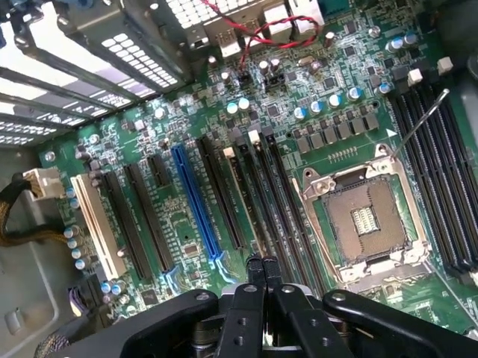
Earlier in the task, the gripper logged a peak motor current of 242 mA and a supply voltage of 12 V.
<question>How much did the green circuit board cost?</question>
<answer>I can't tell the price of the circuit board from the photo.</answer>
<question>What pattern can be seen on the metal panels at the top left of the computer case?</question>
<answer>They have rows of small ventilation holes with light showing through.</answer>
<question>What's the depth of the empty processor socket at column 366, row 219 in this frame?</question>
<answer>219 mm</answer>
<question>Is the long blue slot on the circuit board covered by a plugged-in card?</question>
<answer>No, the blue slot has no card plugged into it.</answer>
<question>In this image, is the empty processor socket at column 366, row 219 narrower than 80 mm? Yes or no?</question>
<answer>yes</answer>
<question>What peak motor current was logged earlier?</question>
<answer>242 mA</answer>
